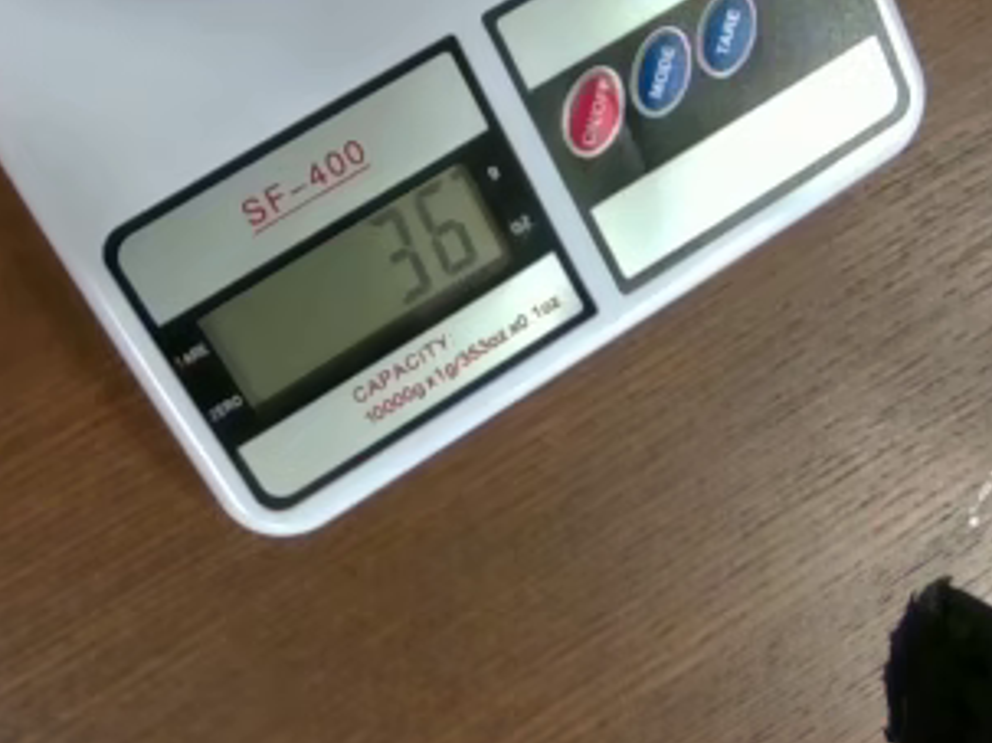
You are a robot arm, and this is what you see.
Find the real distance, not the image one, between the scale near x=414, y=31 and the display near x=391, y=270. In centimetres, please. 4.0 cm
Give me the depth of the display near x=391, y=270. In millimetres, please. 181 mm
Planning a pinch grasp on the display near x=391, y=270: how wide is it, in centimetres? 1.7 cm
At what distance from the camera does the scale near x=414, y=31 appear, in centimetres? 17.6 cm
